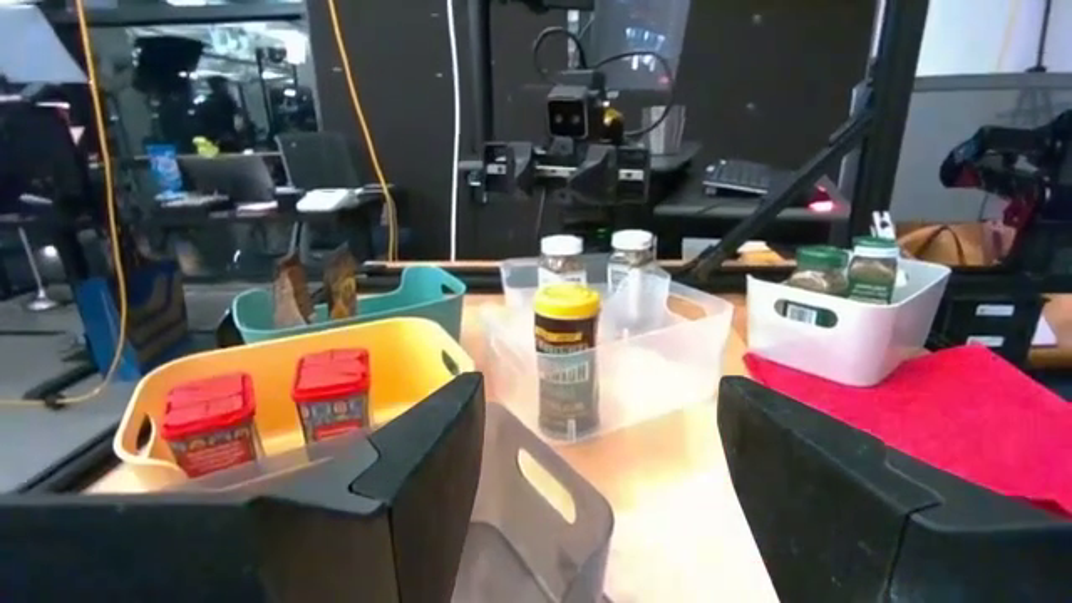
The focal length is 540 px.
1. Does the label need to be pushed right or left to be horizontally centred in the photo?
Left
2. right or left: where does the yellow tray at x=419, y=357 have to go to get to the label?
Right
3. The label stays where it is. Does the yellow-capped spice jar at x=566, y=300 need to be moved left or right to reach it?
Right
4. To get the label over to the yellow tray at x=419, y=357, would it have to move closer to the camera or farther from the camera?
Closer
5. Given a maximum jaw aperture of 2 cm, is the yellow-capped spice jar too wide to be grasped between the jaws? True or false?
True
